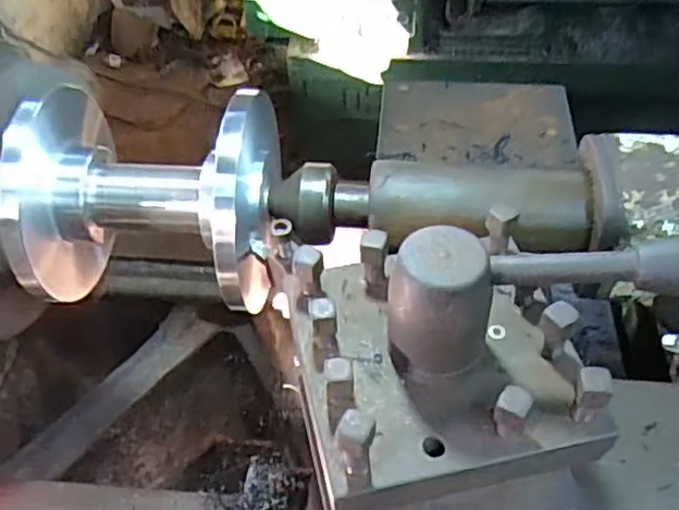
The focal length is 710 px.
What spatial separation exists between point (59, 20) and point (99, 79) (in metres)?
0.249

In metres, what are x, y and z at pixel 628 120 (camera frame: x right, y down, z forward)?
(0.811, -0.377, 1.993)

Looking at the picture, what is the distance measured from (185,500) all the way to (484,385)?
0.376m

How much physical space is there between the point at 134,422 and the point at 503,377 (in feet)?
1.910

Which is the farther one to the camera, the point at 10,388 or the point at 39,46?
the point at 39,46

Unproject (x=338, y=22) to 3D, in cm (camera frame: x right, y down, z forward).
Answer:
(-0.1, -61.6, 188.6)

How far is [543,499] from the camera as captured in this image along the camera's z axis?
15.49 inches

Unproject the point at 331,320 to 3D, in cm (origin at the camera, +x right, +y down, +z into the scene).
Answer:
(-0.4, 3.4, 36.4)

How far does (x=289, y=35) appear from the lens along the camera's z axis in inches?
76.71

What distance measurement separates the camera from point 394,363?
1.194 feet

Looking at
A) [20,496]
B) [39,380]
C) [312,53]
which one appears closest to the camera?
[20,496]

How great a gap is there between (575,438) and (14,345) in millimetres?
672

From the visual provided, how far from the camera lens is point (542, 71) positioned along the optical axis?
196.9cm

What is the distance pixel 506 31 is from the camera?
1924 millimetres

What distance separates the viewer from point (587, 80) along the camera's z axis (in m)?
1.973

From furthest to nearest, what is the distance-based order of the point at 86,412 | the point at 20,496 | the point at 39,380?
the point at 39,380
the point at 86,412
the point at 20,496

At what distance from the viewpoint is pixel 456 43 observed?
1.925 m

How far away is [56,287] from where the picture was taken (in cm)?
54.6

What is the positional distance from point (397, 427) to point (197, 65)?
2.641 m

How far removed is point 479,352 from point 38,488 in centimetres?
47.8

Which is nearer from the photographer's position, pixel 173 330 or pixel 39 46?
pixel 173 330

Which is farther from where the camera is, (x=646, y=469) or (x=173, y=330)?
(x=173, y=330)

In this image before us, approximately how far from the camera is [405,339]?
343 mm
